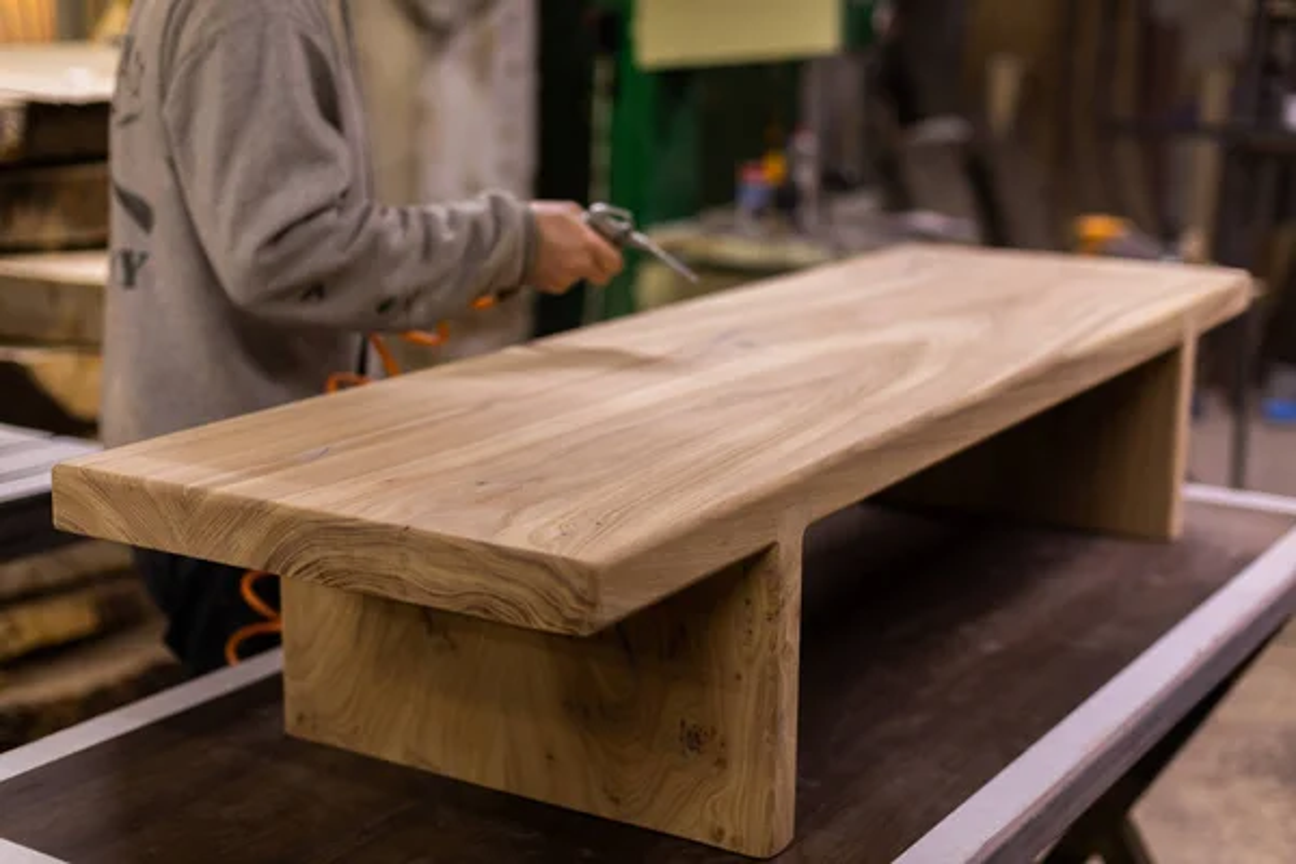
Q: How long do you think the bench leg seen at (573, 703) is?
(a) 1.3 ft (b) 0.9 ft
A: (a)
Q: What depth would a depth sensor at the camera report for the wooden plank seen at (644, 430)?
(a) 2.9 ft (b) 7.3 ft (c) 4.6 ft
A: (b)
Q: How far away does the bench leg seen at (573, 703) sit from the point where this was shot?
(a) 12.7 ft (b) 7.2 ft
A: (b)
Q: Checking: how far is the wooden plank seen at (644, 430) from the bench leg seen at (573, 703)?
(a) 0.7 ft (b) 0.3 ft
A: (a)
